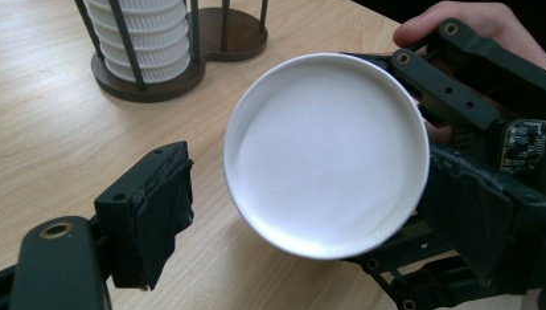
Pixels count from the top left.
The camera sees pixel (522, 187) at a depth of 0.063 meters.
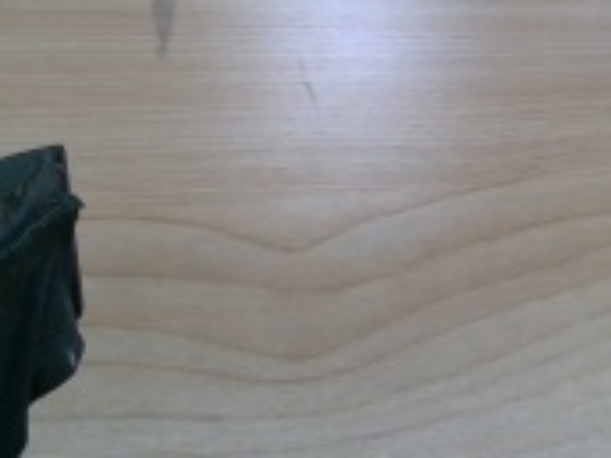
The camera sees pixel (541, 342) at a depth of 0.148 meters.
